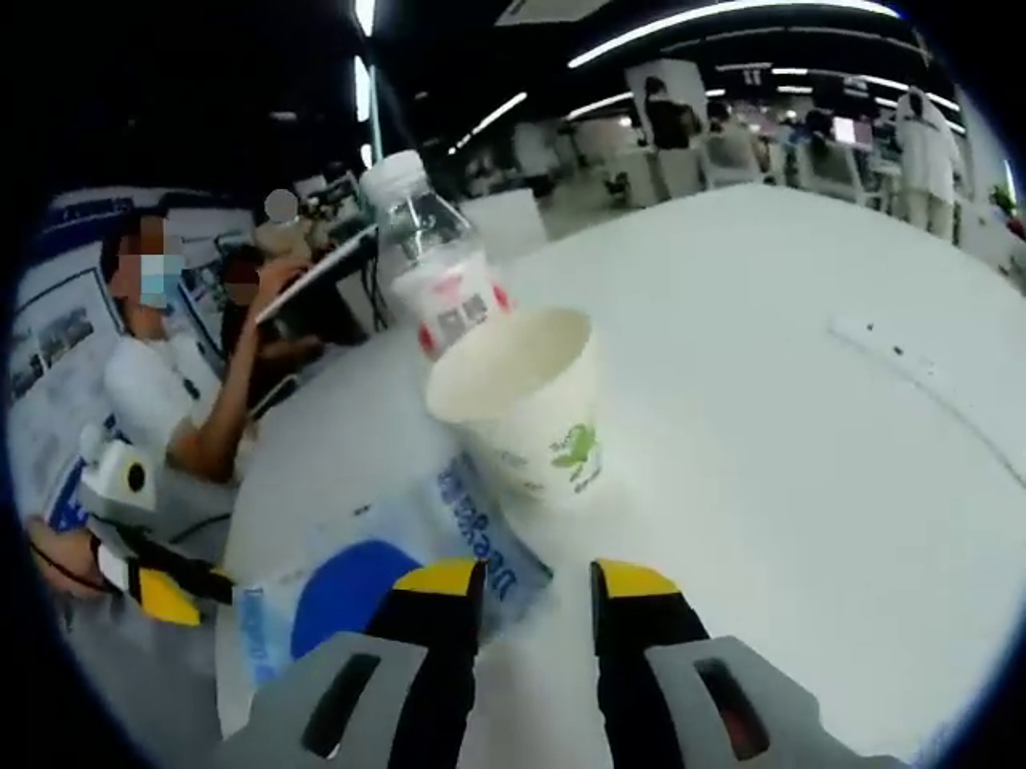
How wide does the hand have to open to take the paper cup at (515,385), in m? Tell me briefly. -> 0.06 m wide.
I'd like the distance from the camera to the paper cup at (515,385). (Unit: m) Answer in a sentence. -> The depth is 0.12 m.
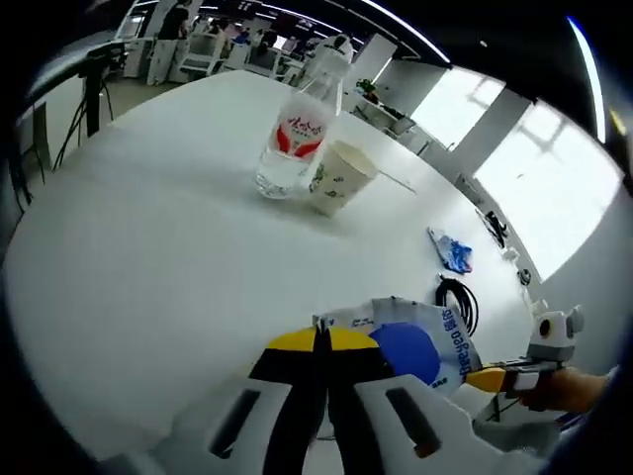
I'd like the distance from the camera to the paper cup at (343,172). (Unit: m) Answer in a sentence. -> The depth is 0.22 m.
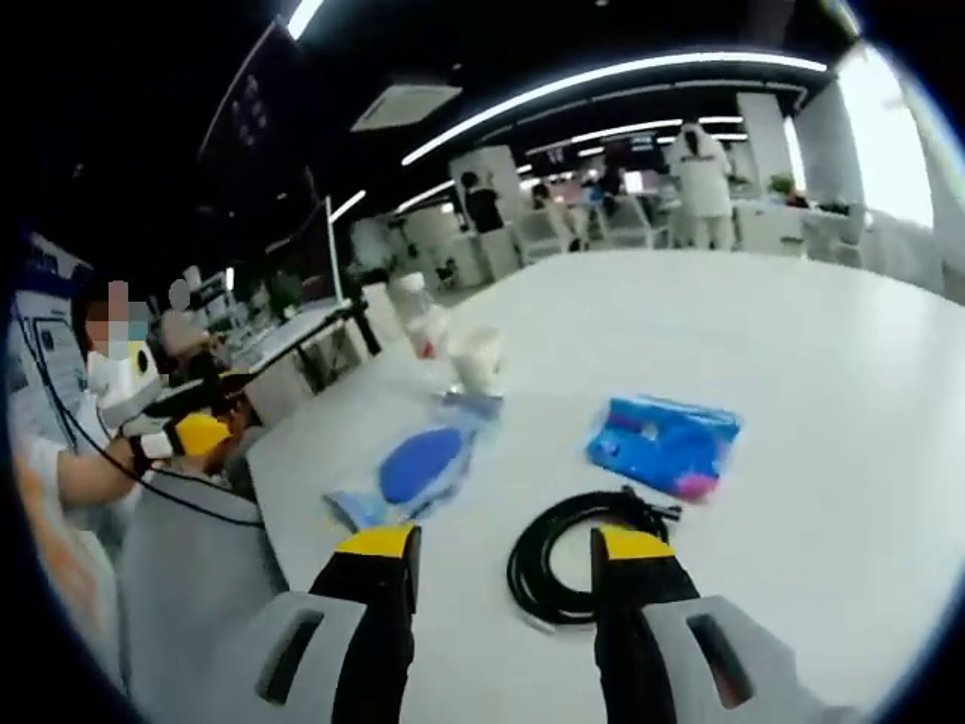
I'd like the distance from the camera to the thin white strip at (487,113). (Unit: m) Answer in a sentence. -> The depth is 3.27 m.
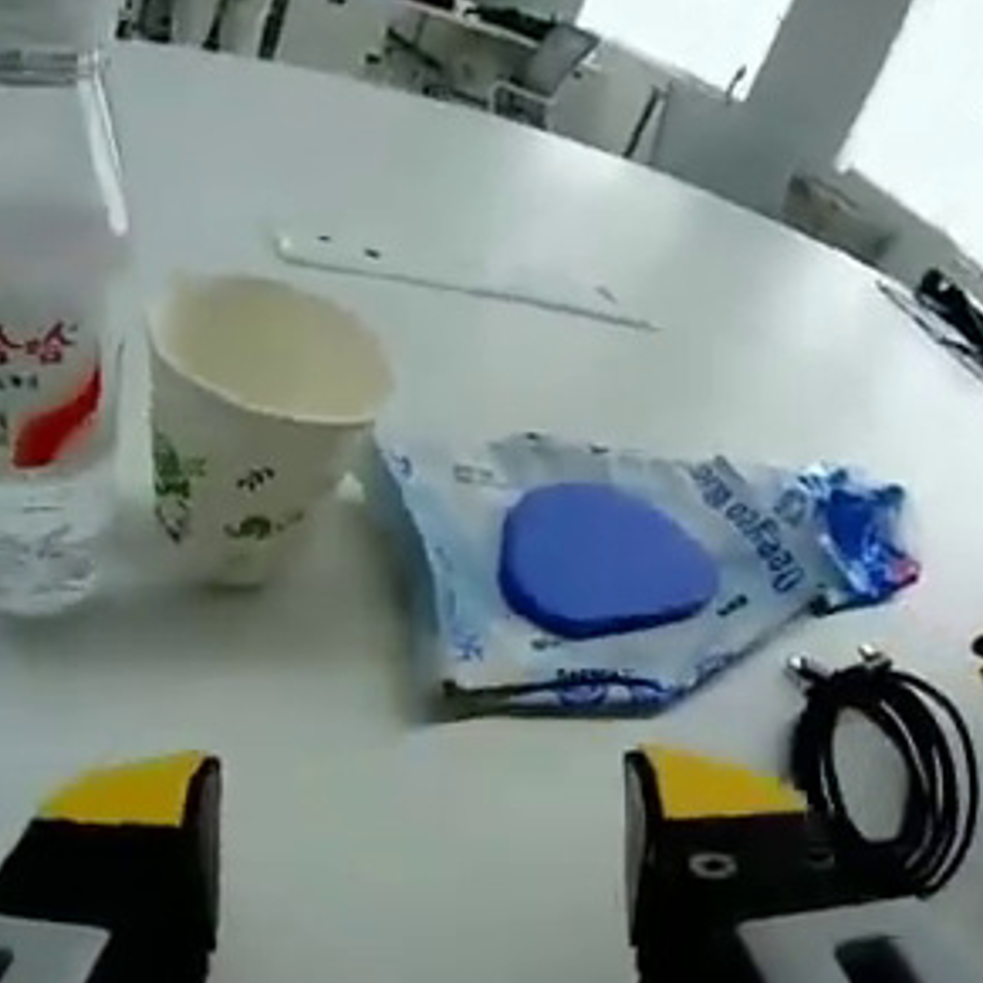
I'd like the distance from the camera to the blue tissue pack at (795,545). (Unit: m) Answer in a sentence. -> The depth is 0.32 m.
